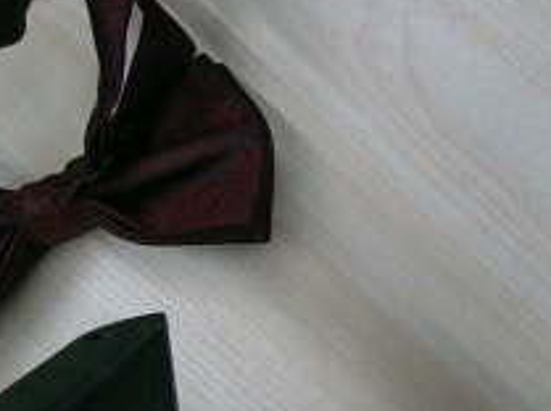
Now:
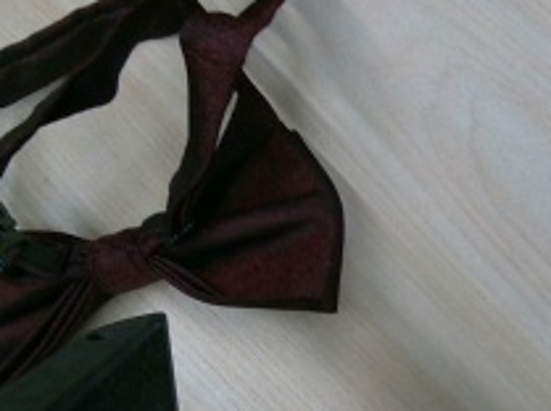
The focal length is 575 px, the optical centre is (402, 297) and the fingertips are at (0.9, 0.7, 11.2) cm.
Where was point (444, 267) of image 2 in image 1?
[385, 192]
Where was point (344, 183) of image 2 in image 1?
[274, 112]
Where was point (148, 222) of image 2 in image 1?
[71, 164]
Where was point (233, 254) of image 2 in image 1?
[163, 191]
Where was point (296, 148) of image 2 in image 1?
[221, 79]
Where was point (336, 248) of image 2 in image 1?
[265, 175]
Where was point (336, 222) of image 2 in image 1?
[263, 148]
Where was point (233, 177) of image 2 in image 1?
[160, 116]
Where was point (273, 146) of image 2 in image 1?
[198, 79]
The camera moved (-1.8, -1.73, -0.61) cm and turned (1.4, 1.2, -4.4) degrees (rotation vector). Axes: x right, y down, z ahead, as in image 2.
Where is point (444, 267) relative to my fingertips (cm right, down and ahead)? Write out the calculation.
Same point in image 1: (385, 192)
Lens distortion: small
Corrected for the turn = (385, 192) rotated by (-1.4, -1.2, 4.4) degrees = (381, 205)
Shift in x = 381 - 444 = -63 px
Pixels from centre = 381 - 402 = -21 px
Depth = (focal length × move right - pixels from centre × move ahead) / shift = (575 × (-1.8) - (-21) × (-0.61)) / (-63) = (-1035 - 12.81) / (-63) = -1047.81 / (-63) = 16.6 cm
Right of the camera = (x - centre x) × depth / focal length = (444 - 402) × 16.6 / 575 = 1.2 cm
Down from the camera = (y - centre y) × depth / focal length = (267 - 297) × 16.6 / 575 = -0.9 cm
Offset = (right, down, depth) - fingertips = (1.2, -0.9, 16.6) - (0.9, 0.7, 11.2) = (0.3, -1.6, 5.4) cm
If I closed now, would that point be between the fingertips? no
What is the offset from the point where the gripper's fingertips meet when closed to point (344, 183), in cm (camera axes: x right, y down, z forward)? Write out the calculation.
Same point in image 1: (274, 112)
Lens distortion: small
Corrected for the turn = (274, 112) rotated by (-1.4, -1.2, 4.4) degrees = (276, 117)
Shift in x = 276 - 344 = -68 px
Pixels from centre = 276 - 402 = -126 px
Depth = (focal length × move right - pixels from centre × move ahead) / shift = (575 × (-1.8) - (-126) × (-0.61)) / (-68) = (-1035 - 76.86) / (-68) = -1111.86 / (-68) = 16.4 cm
Right of the camera = (x - centre x) × depth / focal length = (344 - 402) × 16.4 / 575 = -1.7 cm
Down from the camera = (y - centre y) × depth / focal length = (183 - 297) × 16.4 / 575 = -3.3 cm
Offset = (right, down, depth) - fingertips = (-1.7, -3.3, 16.4) - (0.9, 0.7, 11.2) = (-2.6, -4.0, 5.2) cm
If I closed now, would that point be between the fingertips? no
